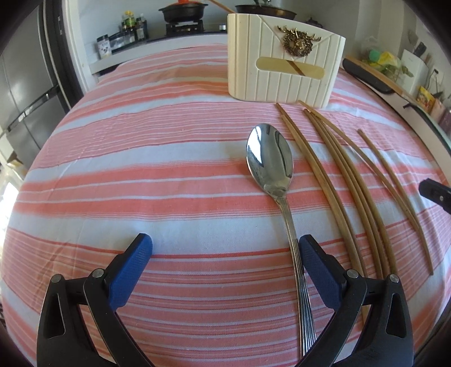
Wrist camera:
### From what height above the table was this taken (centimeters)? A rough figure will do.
The camera is at 11 centimeters.

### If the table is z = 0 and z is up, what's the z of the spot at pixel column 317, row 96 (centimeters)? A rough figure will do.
Its height is 2 centimeters.

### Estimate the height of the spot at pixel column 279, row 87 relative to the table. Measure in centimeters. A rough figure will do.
Its height is 2 centimeters.

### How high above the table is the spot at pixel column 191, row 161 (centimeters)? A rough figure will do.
It's 0 centimeters up.

